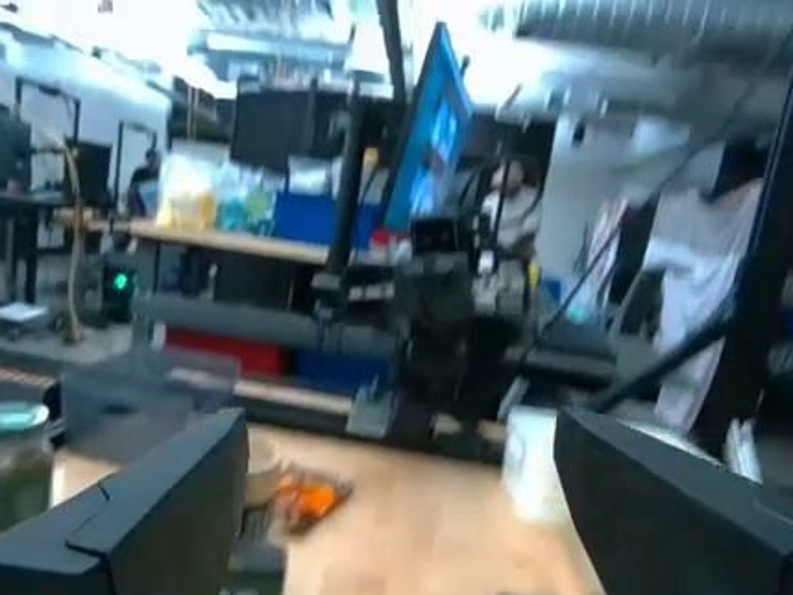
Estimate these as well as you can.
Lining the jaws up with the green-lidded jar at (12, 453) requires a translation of 23.2 centimetres left and 15.5 centimetres down.
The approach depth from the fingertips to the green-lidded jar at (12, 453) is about 25.3 centimetres.
